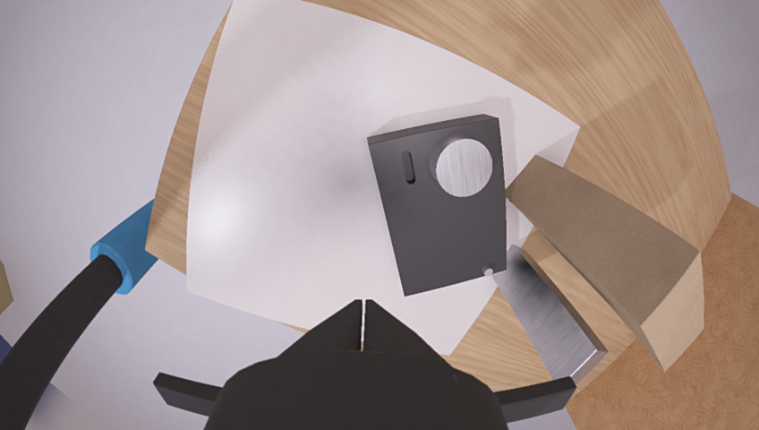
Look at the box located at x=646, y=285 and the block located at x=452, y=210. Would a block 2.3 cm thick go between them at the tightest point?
nope
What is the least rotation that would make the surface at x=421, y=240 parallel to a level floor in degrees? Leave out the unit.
0
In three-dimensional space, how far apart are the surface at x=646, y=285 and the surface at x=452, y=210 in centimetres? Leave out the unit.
18.6
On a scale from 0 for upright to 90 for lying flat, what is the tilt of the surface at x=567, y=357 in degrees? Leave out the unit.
0
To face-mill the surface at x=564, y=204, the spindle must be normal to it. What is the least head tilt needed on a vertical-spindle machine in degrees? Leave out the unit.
90
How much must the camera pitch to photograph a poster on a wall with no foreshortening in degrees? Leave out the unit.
65
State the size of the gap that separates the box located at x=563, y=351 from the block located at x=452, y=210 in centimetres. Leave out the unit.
1.3
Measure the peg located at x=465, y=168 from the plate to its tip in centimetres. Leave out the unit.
2.7
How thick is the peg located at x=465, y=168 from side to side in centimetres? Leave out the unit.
5.0
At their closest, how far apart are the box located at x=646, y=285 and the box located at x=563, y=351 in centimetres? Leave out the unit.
3.0
